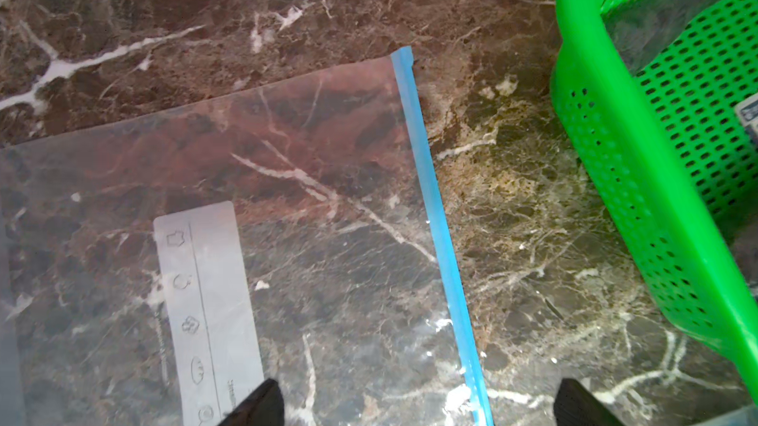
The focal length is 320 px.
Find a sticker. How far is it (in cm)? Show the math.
Pixel: (199, 251)
Edges: (171, 330), (253, 318)
Apparent span = sqrt((253 - 171)^2 + (330 - 318)^2) = 83 px
Actual span ≈ 5.2 cm
Distance = focal length * actual span / apparent span = 320 * 5.2 / 83 = 20.0 cm
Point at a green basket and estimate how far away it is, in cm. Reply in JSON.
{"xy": [676, 166], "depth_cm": 11.4}
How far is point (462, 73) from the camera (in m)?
0.222
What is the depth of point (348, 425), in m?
0.200
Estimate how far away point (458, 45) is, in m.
0.224
